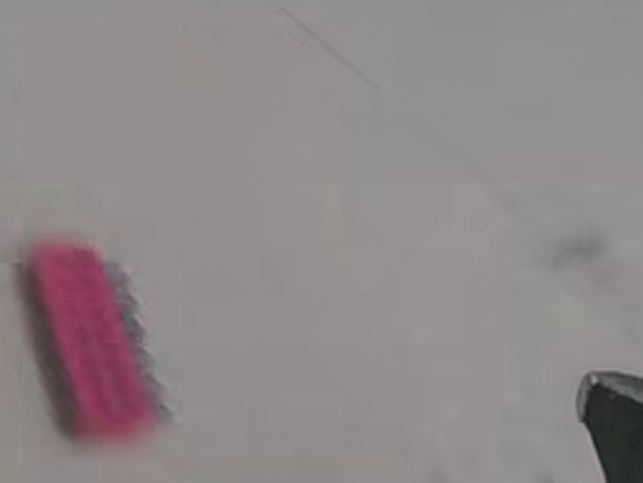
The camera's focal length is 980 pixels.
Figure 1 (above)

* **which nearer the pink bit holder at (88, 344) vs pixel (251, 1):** the pink bit holder at (88, 344)
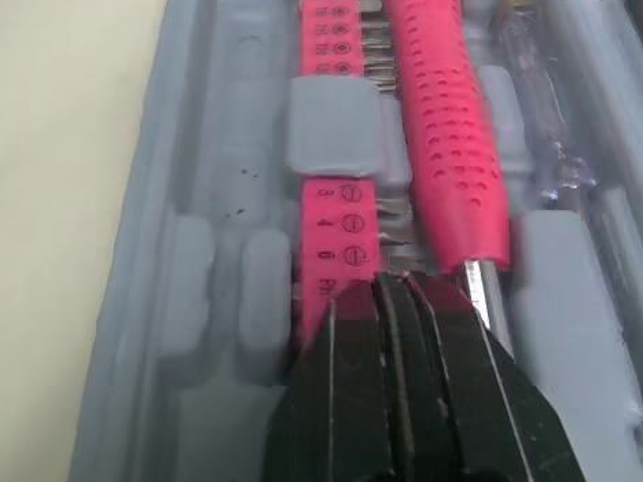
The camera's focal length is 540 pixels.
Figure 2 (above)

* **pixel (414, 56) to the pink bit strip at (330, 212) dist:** 5.3 centimetres
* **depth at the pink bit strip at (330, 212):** 11.4 centimetres
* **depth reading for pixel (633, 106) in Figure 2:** 13.3 centimetres
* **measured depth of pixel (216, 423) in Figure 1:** 20.6 centimetres
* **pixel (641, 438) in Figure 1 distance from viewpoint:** 9.4 centimetres
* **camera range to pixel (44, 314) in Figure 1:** 19.7 centimetres
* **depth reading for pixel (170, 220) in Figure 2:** 11.4 centimetres
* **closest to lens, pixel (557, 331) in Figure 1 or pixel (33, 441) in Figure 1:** pixel (33, 441) in Figure 1
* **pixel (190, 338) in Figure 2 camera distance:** 10.2 centimetres
